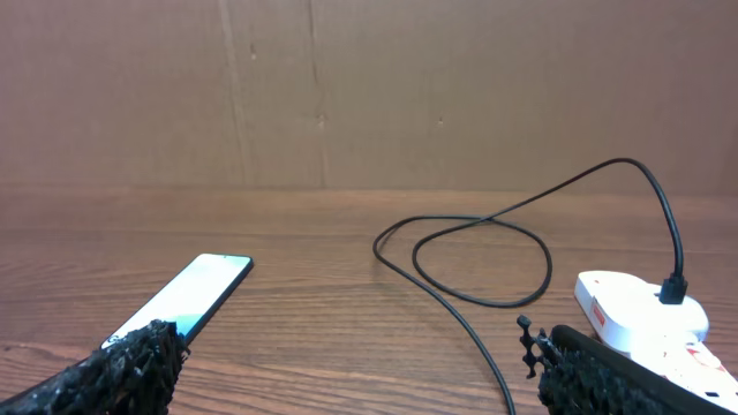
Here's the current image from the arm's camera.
the phone at column 198, row 289 L-R distance from jaws (m): left: 0.179
tool tip to the phone at column 198, row 289 along axis (m): 0.250
